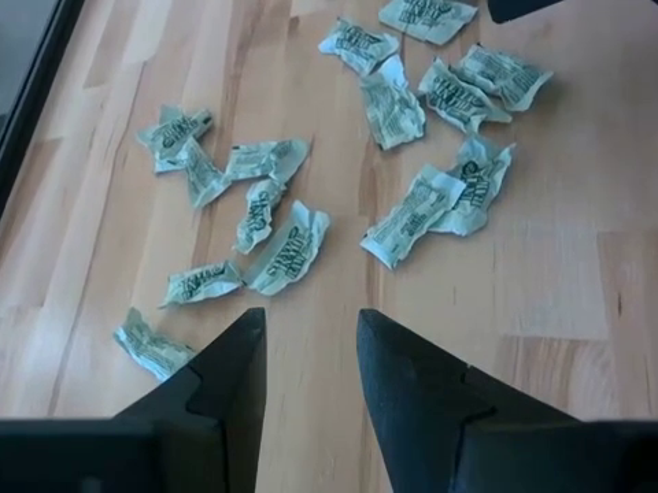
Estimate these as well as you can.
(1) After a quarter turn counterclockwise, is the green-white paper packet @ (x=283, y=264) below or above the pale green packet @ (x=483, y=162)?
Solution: below
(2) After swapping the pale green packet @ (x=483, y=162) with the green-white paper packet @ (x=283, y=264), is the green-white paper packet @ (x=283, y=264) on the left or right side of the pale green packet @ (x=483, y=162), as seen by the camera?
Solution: right
